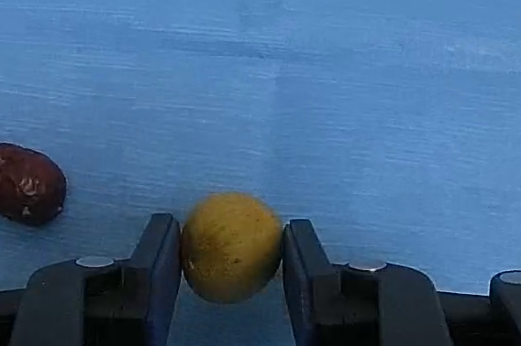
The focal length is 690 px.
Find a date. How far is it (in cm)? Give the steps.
Position in the image: (15, 181)
Opposite edges: (4, 217), (27, 148)
Span in pixels = sqrt((27 - 4)^2 + (217 - 148)^2) = 73 px
True span ≈ 2.1 cm
Depth = focal length * true span / span in pixels = 690 * 2.1 / 73 = 19.8 cm
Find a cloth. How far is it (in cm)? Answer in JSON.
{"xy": [423, 10], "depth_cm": 22.3}
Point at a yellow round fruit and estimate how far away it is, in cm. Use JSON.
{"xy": [232, 250], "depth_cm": 13.4}
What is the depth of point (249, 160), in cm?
20.1
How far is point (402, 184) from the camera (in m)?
0.190
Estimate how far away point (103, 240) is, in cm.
19.2
